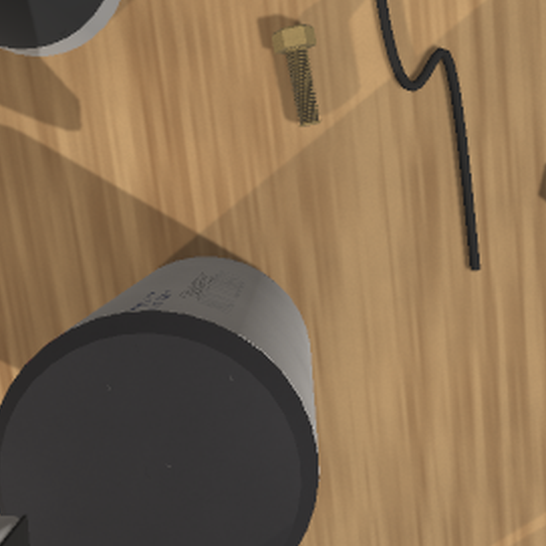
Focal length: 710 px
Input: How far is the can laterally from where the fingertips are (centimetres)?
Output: Close to 2.8 centimeters left.
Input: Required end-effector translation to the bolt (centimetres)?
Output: Head 0.1 centimeters right, 8.8 centimeters up and 14.9 centimeters forward.
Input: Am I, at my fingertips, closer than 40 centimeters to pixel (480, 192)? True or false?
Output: True.
